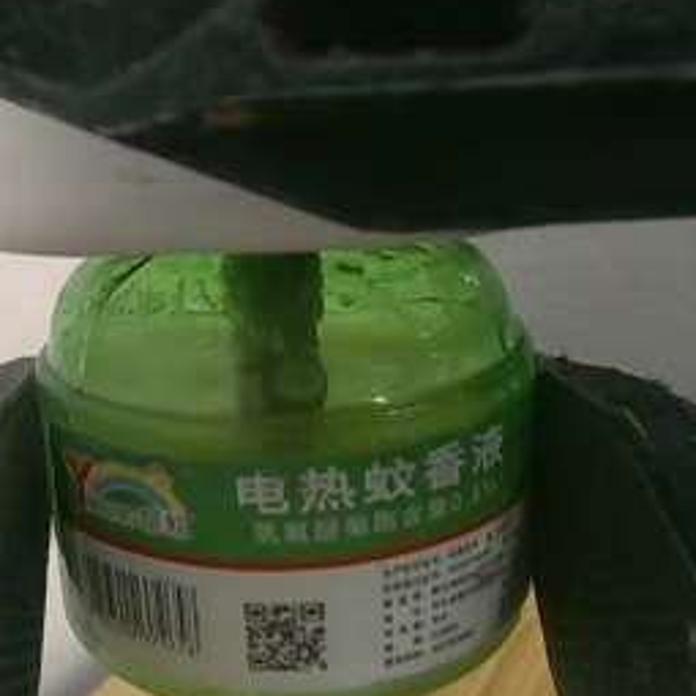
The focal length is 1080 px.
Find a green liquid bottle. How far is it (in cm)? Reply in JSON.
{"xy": [285, 481], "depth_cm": 7.6}
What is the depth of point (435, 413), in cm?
7.7
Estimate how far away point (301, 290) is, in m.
0.079
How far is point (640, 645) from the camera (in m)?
0.071
